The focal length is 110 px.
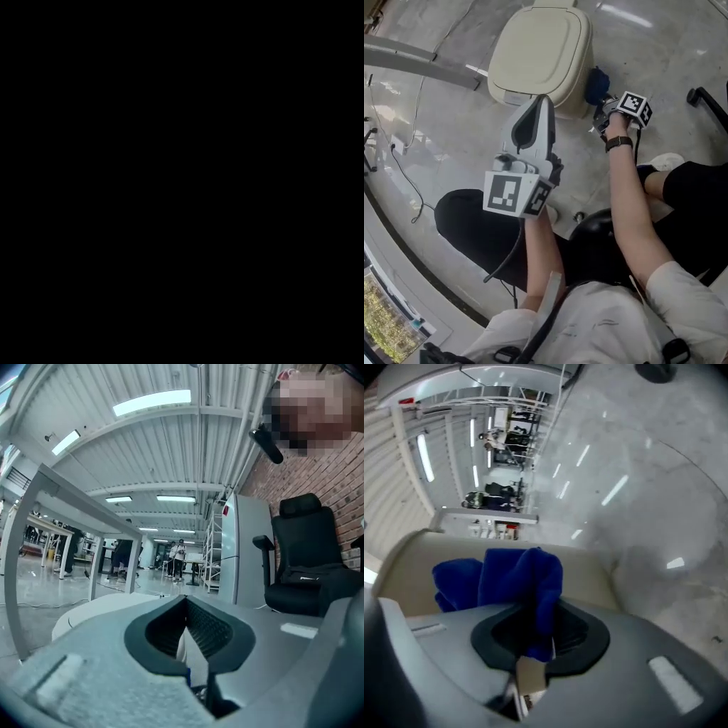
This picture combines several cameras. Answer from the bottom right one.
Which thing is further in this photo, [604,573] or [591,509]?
[591,509]

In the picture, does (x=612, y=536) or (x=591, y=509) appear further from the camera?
(x=591, y=509)

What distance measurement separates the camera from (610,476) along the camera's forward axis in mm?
192

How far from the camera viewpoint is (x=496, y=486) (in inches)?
108.57

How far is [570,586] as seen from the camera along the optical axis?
0.155 metres

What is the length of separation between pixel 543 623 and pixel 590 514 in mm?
260

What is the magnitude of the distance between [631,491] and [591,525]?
4.74 inches

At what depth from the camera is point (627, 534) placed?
0.528ft

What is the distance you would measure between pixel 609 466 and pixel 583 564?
0.754ft

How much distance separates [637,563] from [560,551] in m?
0.134

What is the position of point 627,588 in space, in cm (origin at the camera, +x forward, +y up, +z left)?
(15.0, -7.2, -13.7)

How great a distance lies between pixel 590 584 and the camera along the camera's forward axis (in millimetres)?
168

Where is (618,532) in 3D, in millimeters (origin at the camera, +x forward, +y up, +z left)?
(180, 24, -136)

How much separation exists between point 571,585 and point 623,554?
0.108 metres

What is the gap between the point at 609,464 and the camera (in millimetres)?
191

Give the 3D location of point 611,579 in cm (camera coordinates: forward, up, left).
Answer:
(18.6, -6.5, -12.6)

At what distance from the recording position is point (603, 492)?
0.216 metres

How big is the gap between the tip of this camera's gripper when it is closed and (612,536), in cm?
17.8

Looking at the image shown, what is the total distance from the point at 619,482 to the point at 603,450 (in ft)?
0.391

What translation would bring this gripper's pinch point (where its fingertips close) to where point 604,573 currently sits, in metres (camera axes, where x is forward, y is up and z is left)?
(0.088, -0.005, -0.125)

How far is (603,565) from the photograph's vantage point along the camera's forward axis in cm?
21.0

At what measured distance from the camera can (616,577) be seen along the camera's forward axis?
17.6 centimetres
